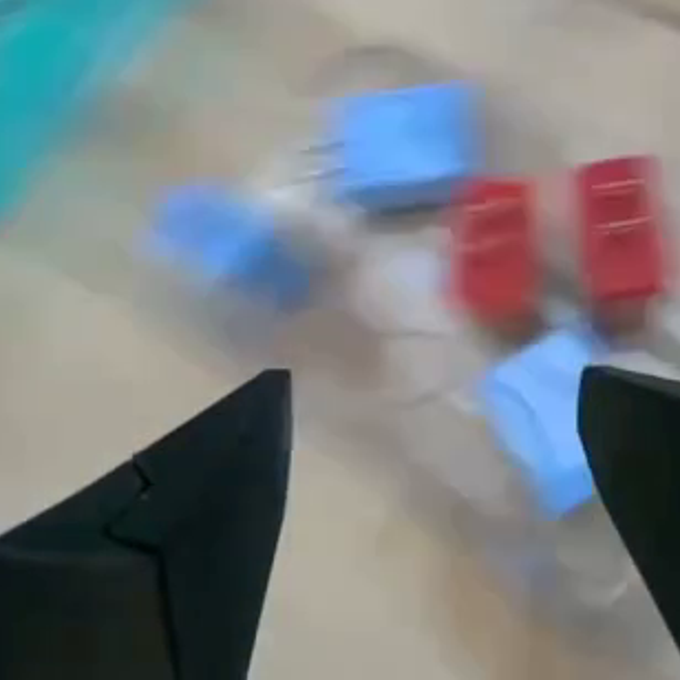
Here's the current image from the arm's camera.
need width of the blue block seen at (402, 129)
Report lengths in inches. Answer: Approximately 2.3in.
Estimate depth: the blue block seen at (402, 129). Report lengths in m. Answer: Maybe 0.295m.
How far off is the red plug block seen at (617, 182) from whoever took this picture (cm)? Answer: Around 23.5cm.
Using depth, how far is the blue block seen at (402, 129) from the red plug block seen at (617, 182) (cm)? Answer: It comes to 9.6cm.
